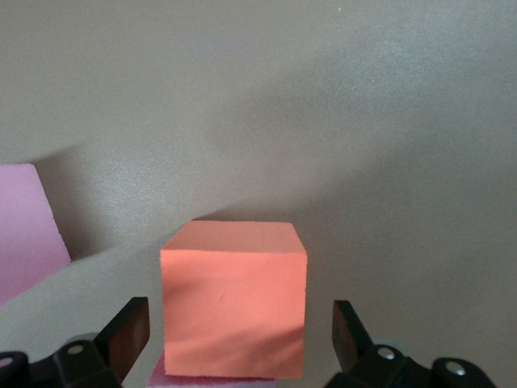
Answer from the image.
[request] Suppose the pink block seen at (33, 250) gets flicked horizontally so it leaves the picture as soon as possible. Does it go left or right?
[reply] Left.
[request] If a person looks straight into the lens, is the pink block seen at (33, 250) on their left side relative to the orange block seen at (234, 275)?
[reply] No.
